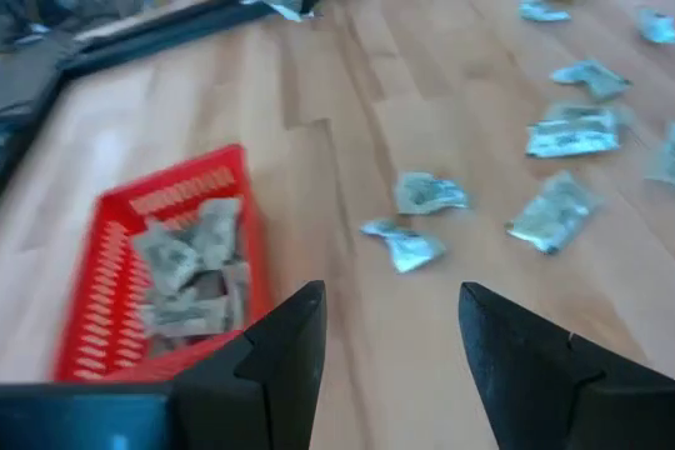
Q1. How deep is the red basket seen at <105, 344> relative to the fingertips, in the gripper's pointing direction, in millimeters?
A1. approx. 101mm

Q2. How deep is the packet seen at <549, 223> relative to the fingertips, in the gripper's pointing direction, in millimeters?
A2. approx. 136mm

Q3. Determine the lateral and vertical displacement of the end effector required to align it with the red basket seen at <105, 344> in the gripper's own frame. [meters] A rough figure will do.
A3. left 0.16m, down 0.09m

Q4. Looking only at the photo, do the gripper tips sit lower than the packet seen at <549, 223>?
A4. yes

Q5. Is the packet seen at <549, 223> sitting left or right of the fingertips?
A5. right

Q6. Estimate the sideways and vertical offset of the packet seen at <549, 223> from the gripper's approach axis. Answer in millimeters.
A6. right 106mm, down 25mm

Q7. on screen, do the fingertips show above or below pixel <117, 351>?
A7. above

